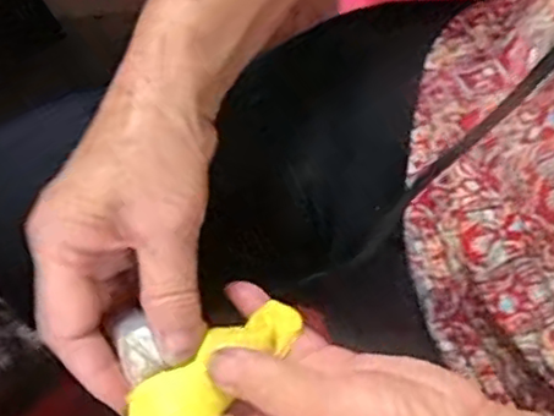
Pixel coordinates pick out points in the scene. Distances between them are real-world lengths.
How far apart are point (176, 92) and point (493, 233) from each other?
15.2 cm

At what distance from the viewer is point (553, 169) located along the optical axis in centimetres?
30.0

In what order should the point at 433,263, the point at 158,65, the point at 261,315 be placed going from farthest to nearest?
the point at 433,263, the point at 261,315, the point at 158,65

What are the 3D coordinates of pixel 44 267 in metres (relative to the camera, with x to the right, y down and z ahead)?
(-0.090, 0.023, 0.308)

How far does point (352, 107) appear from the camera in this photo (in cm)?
45.0

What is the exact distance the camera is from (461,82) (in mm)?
396

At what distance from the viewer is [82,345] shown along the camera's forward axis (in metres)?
0.316

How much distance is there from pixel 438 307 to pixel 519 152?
10.1 centimetres

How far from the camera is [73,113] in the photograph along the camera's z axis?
71.3 cm

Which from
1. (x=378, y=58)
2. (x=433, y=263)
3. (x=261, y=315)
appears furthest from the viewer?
(x=378, y=58)

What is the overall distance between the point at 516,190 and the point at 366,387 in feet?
0.355

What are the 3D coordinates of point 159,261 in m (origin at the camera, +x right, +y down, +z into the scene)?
(-0.046, 0.021, 0.305)

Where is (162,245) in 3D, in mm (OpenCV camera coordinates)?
(-44, 15, 304)

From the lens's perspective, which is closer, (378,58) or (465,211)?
(465,211)

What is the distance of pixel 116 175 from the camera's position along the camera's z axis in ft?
0.990

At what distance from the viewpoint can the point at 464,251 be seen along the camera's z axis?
361mm

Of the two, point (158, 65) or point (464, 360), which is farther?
point (464, 360)

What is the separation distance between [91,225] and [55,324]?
4.4cm

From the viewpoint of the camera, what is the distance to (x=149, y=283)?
12.21 inches

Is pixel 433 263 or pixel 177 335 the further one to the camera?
pixel 433 263

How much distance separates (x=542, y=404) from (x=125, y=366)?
0.191 m

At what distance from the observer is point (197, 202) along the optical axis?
1.020 ft

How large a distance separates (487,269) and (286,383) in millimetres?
112
